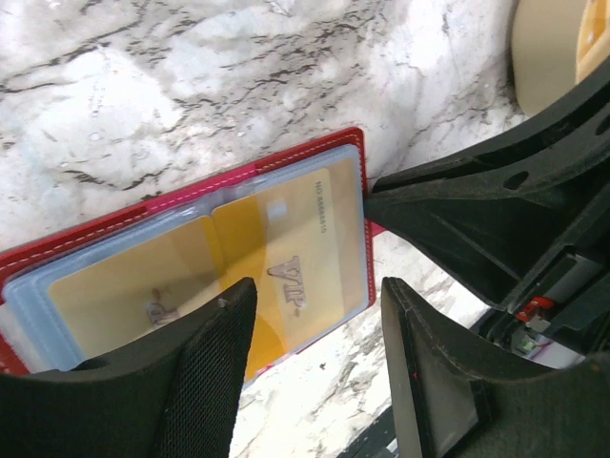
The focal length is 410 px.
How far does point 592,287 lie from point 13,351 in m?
0.190

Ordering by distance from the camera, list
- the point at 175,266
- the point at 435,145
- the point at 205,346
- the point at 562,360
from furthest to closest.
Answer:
the point at 562,360
the point at 435,145
the point at 175,266
the point at 205,346

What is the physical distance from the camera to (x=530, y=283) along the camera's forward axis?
15.4cm

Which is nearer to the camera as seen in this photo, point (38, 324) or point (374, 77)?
point (38, 324)

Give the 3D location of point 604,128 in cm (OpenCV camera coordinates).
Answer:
(8.9, -3.0, 11.5)

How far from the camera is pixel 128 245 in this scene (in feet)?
0.470

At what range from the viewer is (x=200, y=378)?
0.088 meters

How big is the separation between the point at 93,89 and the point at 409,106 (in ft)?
0.474

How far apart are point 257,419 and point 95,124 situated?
0.542 feet

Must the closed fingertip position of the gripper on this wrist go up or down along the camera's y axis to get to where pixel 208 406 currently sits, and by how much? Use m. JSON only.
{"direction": "down", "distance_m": 0.019}

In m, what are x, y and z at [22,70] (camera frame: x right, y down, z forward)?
(-0.074, -0.042, 0.115)

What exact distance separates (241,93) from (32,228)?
8.0 cm

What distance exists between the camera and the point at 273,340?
0.194m

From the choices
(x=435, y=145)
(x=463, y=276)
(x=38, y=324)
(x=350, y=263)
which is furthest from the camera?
(x=435, y=145)

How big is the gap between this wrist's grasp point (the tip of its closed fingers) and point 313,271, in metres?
0.046

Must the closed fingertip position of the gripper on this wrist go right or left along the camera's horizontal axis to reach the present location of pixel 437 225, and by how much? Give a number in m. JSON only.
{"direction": "right", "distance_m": 0.053}

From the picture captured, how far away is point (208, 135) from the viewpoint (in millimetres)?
151

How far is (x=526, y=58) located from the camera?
23.6cm

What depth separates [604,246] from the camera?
0.431 ft

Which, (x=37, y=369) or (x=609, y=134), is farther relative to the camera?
(x=37, y=369)

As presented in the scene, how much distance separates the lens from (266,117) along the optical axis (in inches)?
6.41

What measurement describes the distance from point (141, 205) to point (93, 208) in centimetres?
1.4

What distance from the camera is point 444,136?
23.6 cm

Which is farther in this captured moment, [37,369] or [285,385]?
[285,385]

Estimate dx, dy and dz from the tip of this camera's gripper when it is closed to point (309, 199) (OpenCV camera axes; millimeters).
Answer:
(-3, -33, 30)

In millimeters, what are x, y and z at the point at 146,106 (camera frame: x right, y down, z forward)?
(-50, -39, 136)

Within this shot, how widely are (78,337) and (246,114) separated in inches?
3.78
